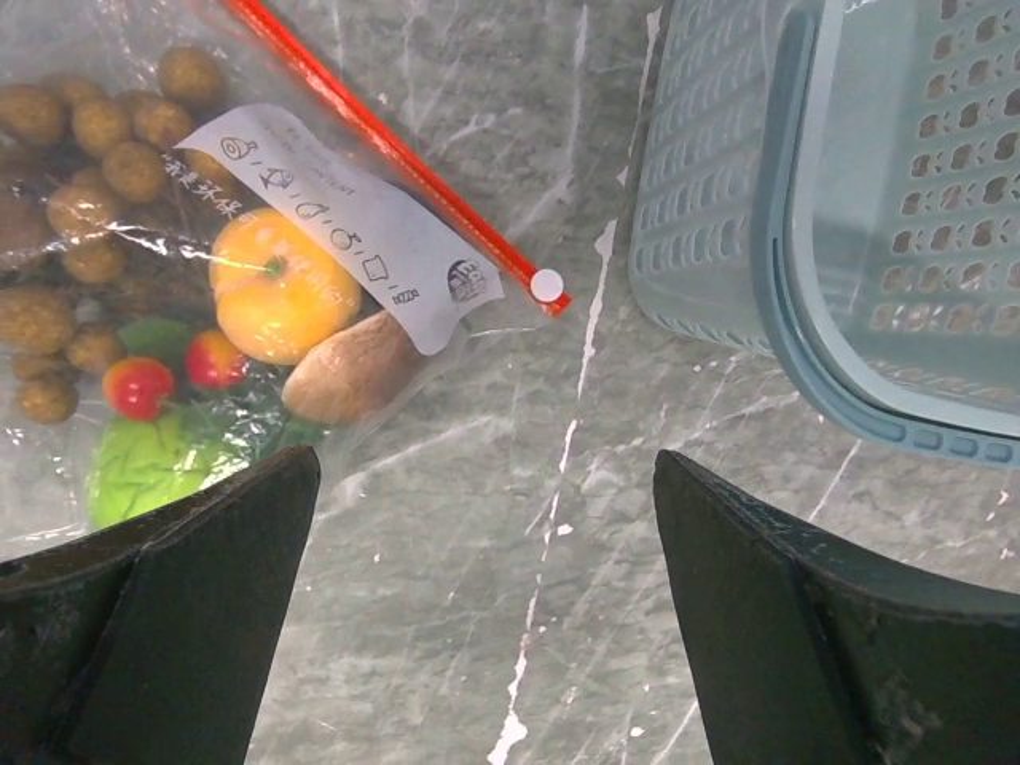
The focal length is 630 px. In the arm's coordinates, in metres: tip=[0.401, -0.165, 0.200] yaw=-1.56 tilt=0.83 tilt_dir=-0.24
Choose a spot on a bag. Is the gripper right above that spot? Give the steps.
Bag: pixel (239, 271)
Going straight down, the gripper lands at: (424, 397)
Error right in the image ≈ -0.078 m
Error up in the image ≈ 0.056 m
Image right, in the arm's axes = (cos(yaw), sin(yaw)) = (cos(-1.56), sin(-1.56)) = (0.011, -1.000)
Image up, in the arm's axes = (-sin(yaw), cos(yaw)) = (1.000, 0.011)
Move = error right × image right + error up × image up = -0.078 × (0.011, -1.000) + 0.056 × (1.000, 0.011) = (0.055, 0.079) m
Goal = tip + move = (0.401, -0.165) + (0.055, 0.079) = (0.456, -0.086) m
Distance to move = √(0.055² + 0.079²) = 0.096 m
Lined up (within 0.02 m)? 0.096 ≥ 0.02, so no
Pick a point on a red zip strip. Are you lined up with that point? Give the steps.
Red zip strip: pixel (271, 31)
Going straight down, the gripper lands at: (424, 397)
Error right in the image ≈ -0.071 m
Error up in the image ≈ 0.173 m
Image right, in the arm's axes = (cos(yaw), sin(yaw)) = (cos(-1.56), sin(-1.56)) = (0.011, -1.000)
Image up, in the arm's axes = (-sin(yaw), cos(yaw)) = (1.000, 0.011)
Move = error right × image right + error up × image up = -0.071 × (0.011, -1.000) + 0.173 × (1.000, 0.011) = (0.172, 0.073) m
Goal = tip + move = (0.401, -0.165) + (0.172, 0.073) = (0.573, -0.092) m
Distance to move = √(0.172² + 0.073²) = 0.187 m
Lined up (within 0.02 m)? 0.187 ≥ 0.02, so no
